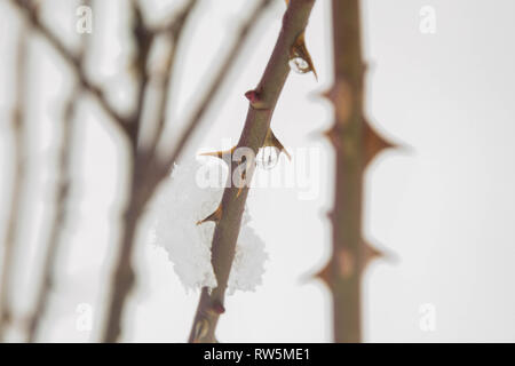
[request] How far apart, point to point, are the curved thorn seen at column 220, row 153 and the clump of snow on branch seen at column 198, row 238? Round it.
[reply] 2 cm
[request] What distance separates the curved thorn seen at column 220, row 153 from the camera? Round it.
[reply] 20 cm
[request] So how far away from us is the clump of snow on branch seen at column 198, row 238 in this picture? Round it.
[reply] 20 cm
